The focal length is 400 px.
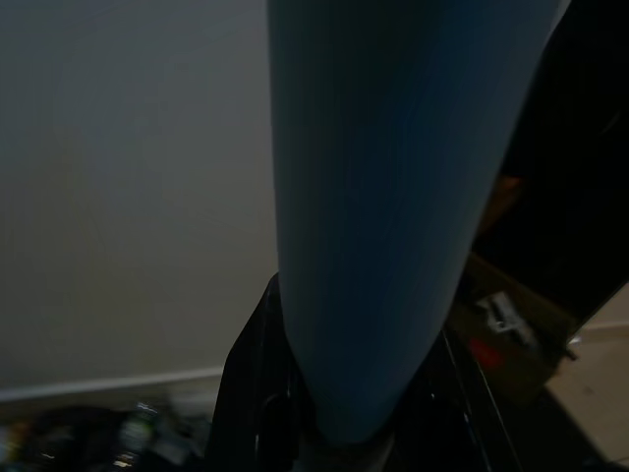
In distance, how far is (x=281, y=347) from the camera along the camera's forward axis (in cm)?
7.0

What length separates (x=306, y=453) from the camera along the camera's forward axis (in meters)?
0.077

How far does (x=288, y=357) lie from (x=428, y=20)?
0.178ft

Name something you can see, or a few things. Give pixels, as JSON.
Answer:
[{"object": "cardboard box", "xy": [510, 320]}]

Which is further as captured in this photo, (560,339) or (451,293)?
(560,339)

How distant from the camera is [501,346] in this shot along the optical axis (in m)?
0.917

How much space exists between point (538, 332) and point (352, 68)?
103.9 centimetres

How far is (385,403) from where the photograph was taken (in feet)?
0.224

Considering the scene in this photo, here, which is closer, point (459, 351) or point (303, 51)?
point (303, 51)

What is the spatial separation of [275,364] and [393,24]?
0.053 meters

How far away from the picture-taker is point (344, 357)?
60 millimetres

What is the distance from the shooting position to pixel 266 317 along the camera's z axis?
0.075 metres

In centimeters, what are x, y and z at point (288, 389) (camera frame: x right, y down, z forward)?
(-0.5, 2.5, 6.5)

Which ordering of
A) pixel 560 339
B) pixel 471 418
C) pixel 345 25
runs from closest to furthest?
pixel 345 25
pixel 471 418
pixel 560 339

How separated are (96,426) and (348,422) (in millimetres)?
902

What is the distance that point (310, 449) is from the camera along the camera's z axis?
0.076m

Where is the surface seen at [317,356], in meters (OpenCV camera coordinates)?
(0.000, 0.019, 0.063)

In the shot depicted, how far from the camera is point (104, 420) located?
2.571 ft
